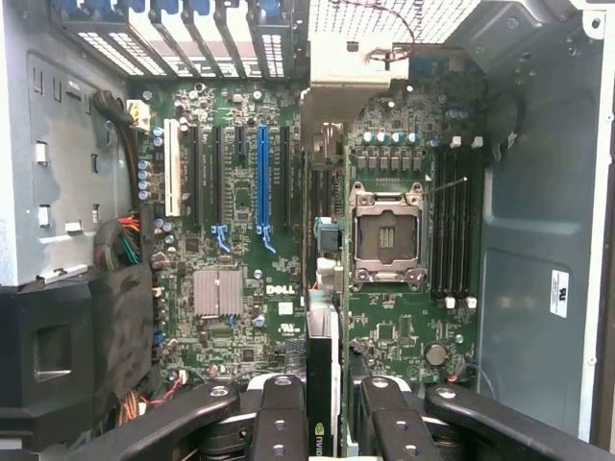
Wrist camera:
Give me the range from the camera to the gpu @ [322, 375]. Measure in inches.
4.7
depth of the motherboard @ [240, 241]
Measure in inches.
13.9
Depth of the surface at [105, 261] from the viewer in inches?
11.2
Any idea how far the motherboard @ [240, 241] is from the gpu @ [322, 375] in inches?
9.8
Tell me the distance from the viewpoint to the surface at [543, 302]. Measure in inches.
10.6
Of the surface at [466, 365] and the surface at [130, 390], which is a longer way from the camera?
surface at [466, 365]
